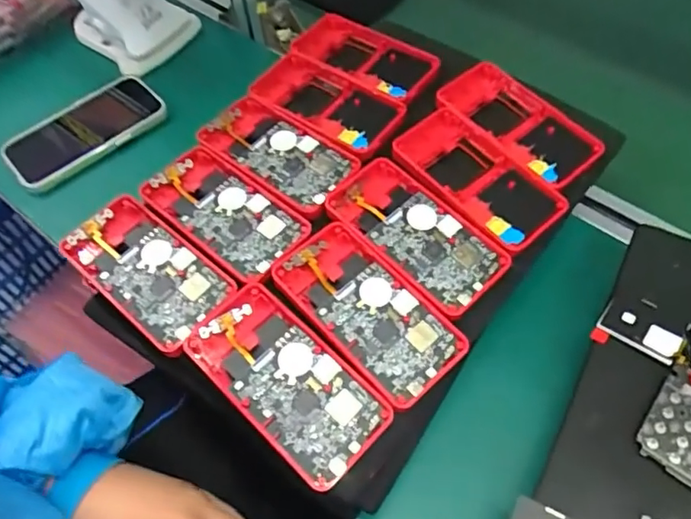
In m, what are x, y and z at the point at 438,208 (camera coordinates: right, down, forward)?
(0.064, -0.035, 0.383)

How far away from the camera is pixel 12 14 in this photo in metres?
0.597

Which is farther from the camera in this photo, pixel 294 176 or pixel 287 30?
pixel 287 30

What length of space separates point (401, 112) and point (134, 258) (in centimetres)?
22.4

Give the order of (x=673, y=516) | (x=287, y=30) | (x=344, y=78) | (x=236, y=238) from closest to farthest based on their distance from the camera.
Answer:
(x=673, y=516) → (x=236, y=238) → (x=344, y=78) → (x=287, y=30)

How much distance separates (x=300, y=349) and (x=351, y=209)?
11.2cm

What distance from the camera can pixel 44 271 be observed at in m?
1.103

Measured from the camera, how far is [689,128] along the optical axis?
0.533 meters

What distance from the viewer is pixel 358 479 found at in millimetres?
325

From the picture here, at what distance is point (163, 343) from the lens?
0.340m

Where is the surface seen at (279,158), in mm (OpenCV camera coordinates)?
(-49, -75, 415)

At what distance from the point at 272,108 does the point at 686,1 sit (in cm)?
58.5

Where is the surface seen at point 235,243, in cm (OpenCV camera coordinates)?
(-7.4, -1.1, 37.6)

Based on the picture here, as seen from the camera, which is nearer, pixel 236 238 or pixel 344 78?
pixel 236 238

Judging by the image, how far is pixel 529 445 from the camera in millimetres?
386

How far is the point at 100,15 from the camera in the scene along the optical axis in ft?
1.870

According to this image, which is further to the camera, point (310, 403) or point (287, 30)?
point (287, 30)

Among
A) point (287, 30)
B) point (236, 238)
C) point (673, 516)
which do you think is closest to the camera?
point (673, 516)

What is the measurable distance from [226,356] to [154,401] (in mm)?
206

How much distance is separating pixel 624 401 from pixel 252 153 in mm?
298

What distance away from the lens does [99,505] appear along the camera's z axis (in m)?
0.347

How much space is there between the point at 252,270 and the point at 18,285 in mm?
904

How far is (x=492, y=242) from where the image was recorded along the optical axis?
0.370m
